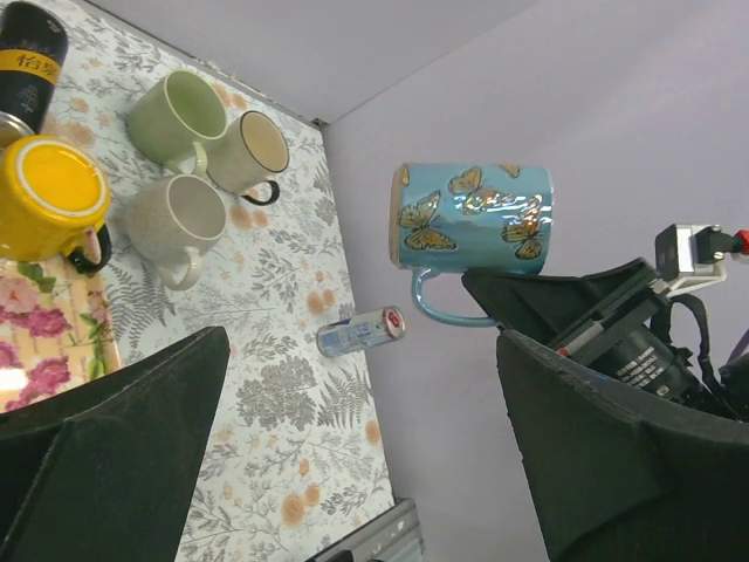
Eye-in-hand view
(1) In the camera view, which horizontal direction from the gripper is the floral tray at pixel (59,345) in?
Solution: left
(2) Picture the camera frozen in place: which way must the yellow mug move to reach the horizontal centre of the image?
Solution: right
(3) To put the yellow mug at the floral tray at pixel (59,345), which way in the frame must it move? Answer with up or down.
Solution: down
